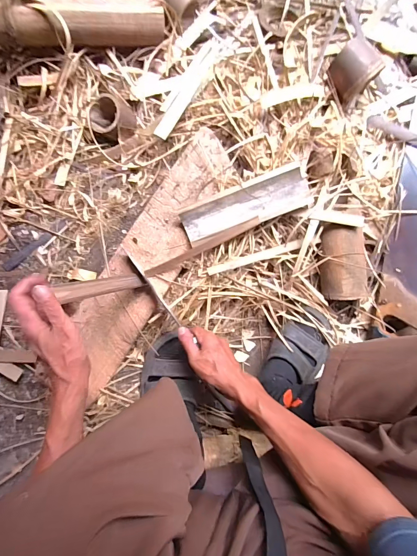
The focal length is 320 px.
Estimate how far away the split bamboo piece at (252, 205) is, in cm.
57.7
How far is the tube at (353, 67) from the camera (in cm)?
61.3
